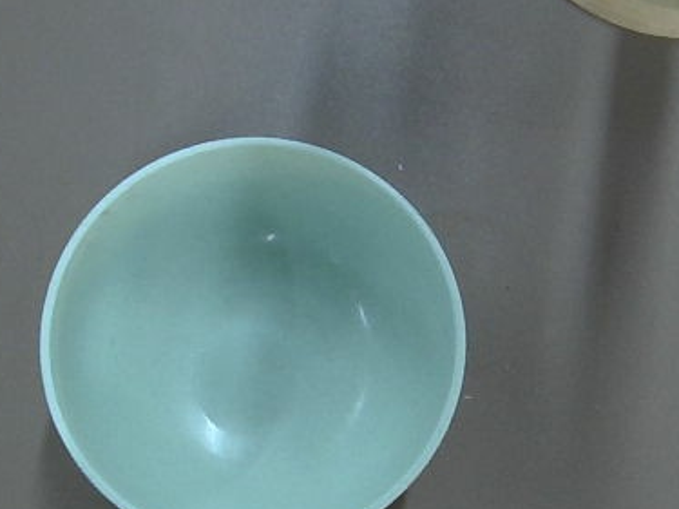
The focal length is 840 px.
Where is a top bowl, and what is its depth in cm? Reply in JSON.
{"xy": [252, 317], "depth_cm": 32.0}
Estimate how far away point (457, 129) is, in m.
0.342
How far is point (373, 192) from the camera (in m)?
0.279
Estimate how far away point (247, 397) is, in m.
0.314
